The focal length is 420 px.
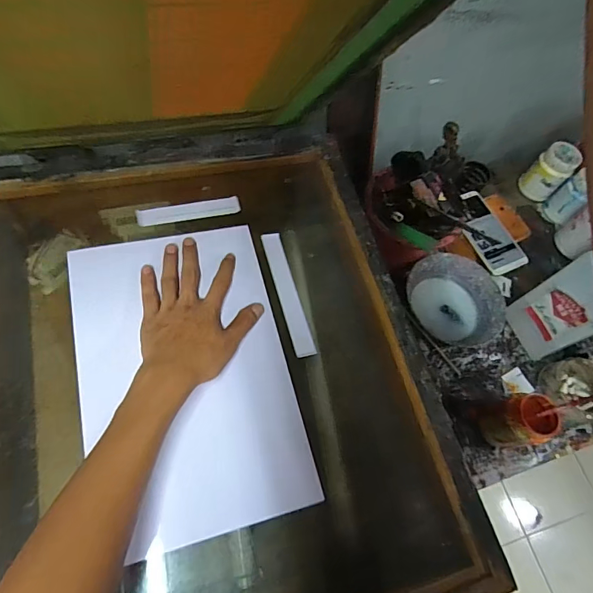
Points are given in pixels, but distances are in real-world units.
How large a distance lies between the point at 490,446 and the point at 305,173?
494 millimetres

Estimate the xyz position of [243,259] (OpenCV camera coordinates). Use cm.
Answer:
(-6.6, -4.6, 52.0)

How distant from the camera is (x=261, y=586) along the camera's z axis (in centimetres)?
46.3

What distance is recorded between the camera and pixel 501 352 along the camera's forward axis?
2.279ft

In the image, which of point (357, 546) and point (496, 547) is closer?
point (496, 547)

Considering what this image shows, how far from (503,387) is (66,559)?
617mm

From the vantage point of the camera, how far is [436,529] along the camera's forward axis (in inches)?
21.50

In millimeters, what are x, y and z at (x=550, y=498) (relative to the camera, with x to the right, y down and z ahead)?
(793, 633, 1339)

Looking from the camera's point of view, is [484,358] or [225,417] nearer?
[225,417]

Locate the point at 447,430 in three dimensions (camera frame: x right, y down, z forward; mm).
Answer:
(168, 149, 474)

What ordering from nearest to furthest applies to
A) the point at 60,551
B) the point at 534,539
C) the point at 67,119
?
the point at 60,551 < the point at 67,119 < the point at 534,539

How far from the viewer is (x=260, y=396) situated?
1.476 ft

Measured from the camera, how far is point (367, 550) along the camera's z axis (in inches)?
19.42

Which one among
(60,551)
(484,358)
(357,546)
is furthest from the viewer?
(484,358)

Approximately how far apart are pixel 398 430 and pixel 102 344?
1.312 feet

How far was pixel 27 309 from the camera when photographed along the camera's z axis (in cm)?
57.3

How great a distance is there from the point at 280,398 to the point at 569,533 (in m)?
1.342

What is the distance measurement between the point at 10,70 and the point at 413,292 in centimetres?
57.9

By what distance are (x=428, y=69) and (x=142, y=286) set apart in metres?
0.603

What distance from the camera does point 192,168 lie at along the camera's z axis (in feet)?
1.873

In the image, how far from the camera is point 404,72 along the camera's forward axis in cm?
71.8

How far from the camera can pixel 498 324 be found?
0.650m
